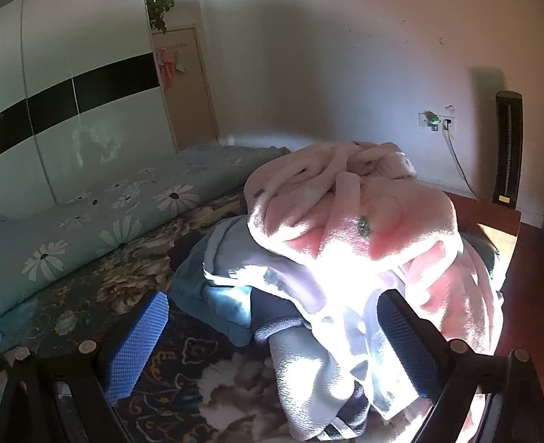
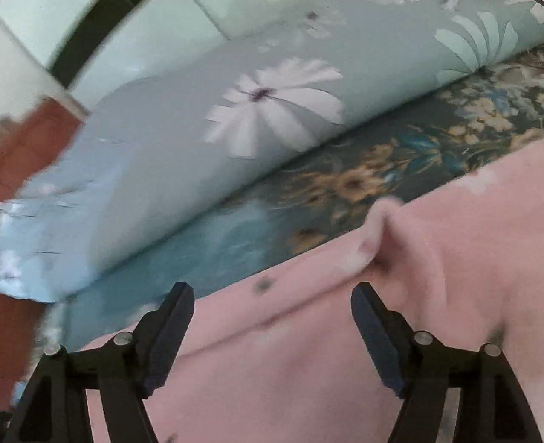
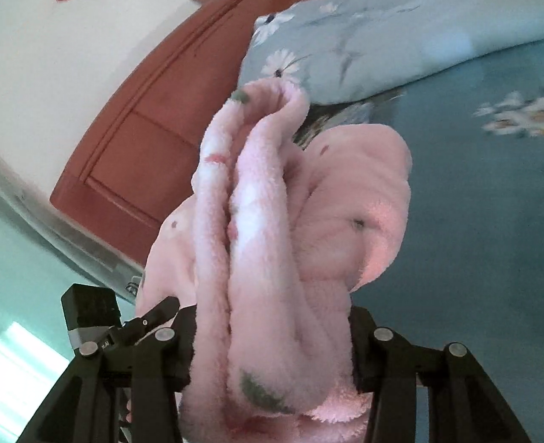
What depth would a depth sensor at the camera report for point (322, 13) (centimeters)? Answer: 62.2 cm
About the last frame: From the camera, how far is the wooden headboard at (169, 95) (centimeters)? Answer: 76.7 cm
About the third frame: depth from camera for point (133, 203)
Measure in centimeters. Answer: 74.7 cm
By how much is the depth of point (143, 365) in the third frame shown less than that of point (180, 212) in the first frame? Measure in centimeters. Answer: 63.1 cm
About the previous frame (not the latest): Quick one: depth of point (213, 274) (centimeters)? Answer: 27.8 cm
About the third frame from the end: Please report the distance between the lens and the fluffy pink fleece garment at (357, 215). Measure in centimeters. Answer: 16.3 cm
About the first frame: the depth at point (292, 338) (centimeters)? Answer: 18.1 cm
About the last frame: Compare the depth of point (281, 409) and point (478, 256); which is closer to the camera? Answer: point (281, 409)
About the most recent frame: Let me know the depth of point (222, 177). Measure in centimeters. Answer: 9.7 cm
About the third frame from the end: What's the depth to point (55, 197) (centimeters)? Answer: 136.8 cm
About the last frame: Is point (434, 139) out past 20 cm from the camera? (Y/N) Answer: Y
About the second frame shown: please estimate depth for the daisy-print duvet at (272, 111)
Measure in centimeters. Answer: 28.3 cm
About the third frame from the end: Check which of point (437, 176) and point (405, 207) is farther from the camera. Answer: point (437, 176)
